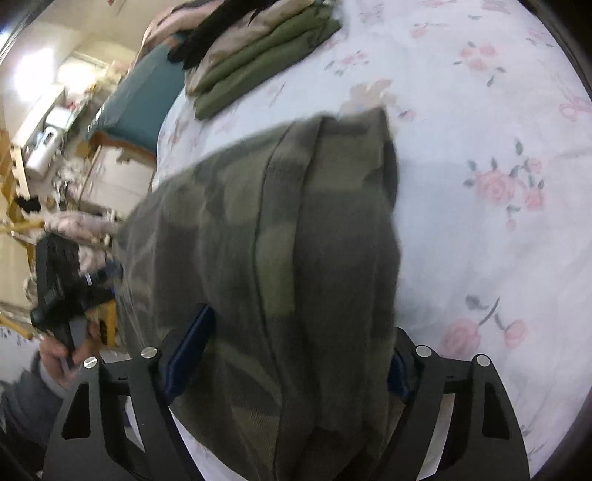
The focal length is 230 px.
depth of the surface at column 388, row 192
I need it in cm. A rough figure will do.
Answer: around 11 cm
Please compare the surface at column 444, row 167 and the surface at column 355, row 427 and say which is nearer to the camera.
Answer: the surface at column 355, row 427
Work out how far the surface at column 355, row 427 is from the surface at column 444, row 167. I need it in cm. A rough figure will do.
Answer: around 14 cm
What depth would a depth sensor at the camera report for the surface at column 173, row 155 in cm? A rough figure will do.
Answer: around 40 cm
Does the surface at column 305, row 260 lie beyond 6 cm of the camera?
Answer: yep
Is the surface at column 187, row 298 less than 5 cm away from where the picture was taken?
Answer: nope
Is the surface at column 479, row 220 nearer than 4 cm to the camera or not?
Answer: nope
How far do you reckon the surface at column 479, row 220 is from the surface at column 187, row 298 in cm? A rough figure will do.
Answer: around 16 cm
